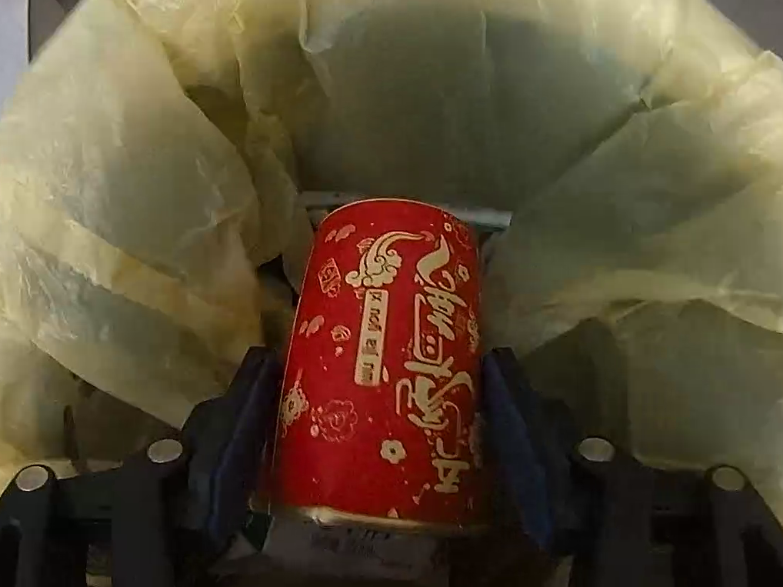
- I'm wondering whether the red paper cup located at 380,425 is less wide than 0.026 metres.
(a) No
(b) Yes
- a
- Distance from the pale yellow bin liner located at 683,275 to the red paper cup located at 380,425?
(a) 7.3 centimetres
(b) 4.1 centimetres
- a
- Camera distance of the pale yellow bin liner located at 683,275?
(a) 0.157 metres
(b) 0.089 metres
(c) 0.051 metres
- b
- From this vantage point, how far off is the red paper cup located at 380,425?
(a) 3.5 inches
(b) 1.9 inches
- a
